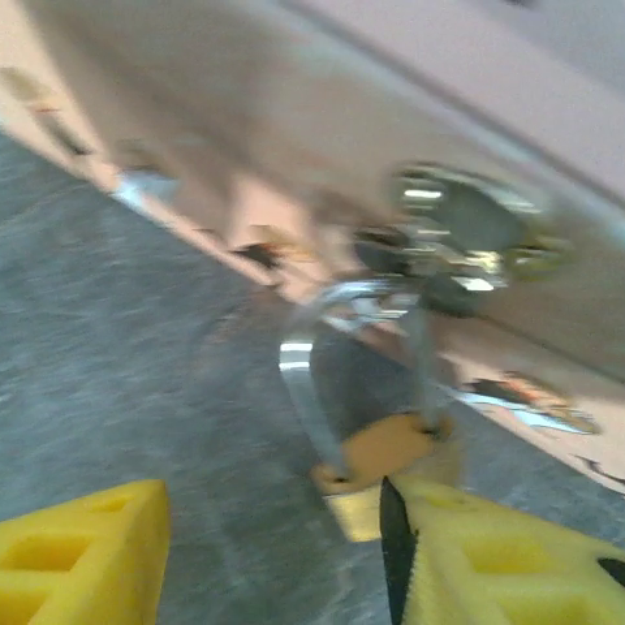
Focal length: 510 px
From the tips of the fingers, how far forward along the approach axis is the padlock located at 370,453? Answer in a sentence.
In the gripper's forward direction, the gap from the tips to the padlock located at 370,453 measures 0.013 m.

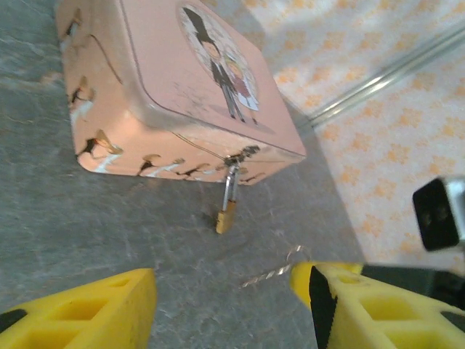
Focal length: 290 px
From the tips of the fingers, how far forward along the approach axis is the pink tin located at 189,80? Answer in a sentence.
In the gripper's forward direction, the gap from the tips to the pink tin located at 189,80 measures 0.150 m.

